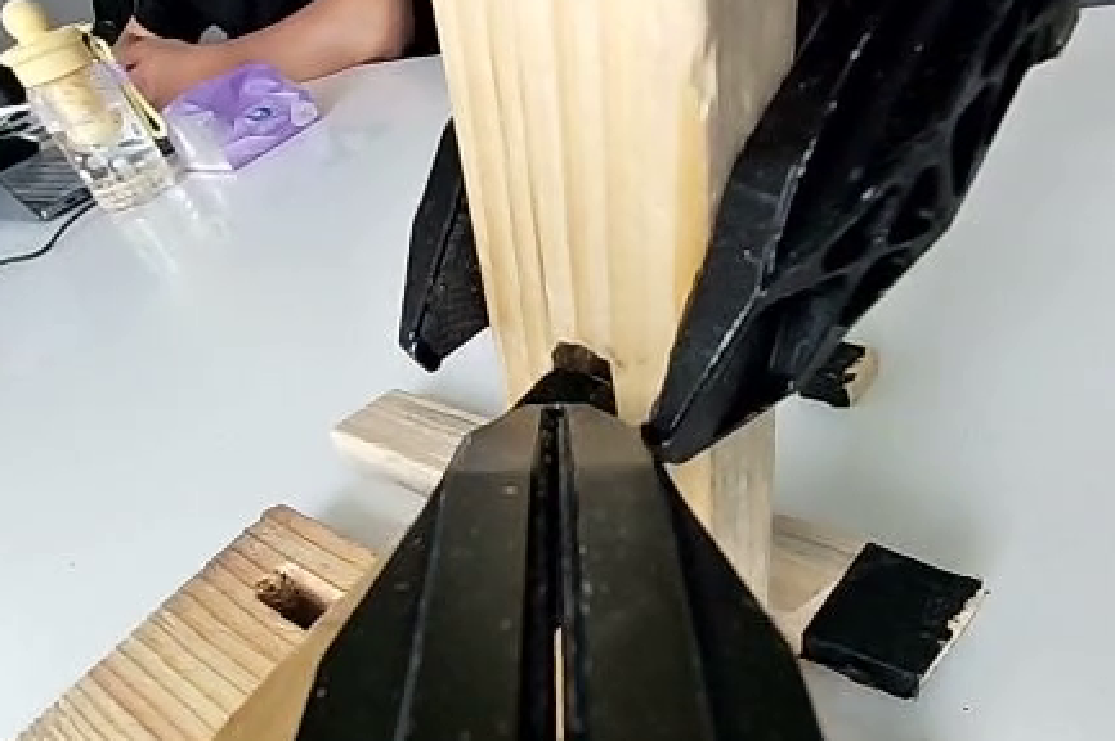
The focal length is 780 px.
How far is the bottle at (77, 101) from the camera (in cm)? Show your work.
Actual size ≈ 8.3 cm
Edges: (45, 125), (120, 70)
Apparent size = √((120 - 45)² + (125 - 70)²) = 93 px
Distance from the camera = focal length × actual size / apparent size = 780 × 8.3 / 93 = 69.6 cm
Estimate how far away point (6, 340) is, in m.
0.565
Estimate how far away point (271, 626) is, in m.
0.238
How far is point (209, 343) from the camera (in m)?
0.464
